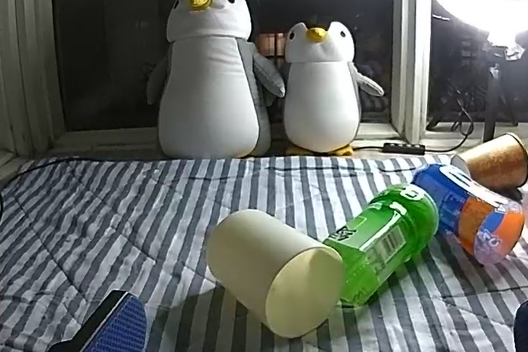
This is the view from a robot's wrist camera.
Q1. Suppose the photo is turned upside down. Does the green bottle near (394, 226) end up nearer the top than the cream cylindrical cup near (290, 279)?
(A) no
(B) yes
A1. A

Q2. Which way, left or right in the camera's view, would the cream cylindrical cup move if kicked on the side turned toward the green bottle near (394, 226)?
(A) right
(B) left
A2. B

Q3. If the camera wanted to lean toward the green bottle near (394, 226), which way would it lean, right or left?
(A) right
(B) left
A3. A

